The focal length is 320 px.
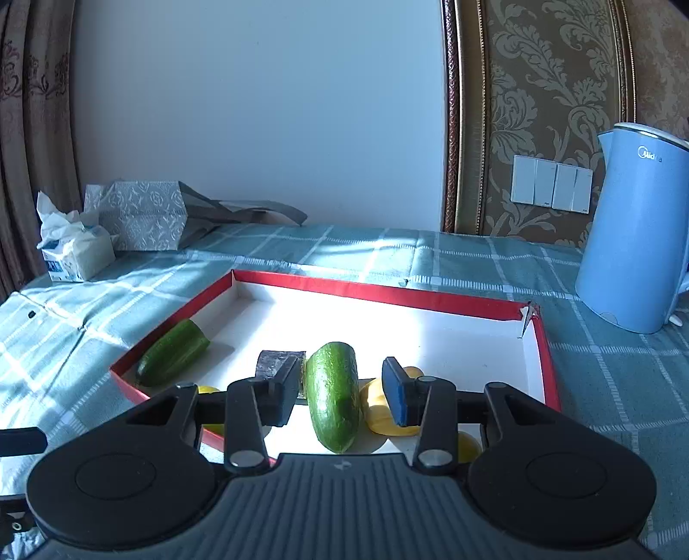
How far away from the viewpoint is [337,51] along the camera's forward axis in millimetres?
525

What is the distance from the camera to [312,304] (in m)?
0.32

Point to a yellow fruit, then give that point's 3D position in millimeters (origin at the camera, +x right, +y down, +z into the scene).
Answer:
[379,414], at (24, 79, 189)

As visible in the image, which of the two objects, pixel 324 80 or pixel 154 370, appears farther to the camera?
pixel 324 80

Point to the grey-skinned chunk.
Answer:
[276, 360]

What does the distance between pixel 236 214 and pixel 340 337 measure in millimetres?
463

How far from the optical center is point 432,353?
0.26m

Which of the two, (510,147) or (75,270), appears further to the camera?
(510,147)

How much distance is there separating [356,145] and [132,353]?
55.0cm

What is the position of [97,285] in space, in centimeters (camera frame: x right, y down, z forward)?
(-38.6, -0.1, 40.3)

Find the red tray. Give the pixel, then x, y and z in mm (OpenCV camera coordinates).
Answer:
[541, 345], at (157, 46, 215)

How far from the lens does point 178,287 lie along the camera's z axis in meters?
0.39

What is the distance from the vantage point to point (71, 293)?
0.38 m

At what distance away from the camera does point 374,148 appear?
59.6 cm

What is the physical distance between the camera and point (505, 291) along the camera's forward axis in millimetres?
348

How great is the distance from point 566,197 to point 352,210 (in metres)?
0.44

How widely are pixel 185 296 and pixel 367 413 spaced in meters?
0.28

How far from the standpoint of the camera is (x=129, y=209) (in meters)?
0.49

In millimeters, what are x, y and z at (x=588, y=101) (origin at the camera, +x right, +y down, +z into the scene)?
(463, -347, 391)

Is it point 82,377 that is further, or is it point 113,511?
point 82,377
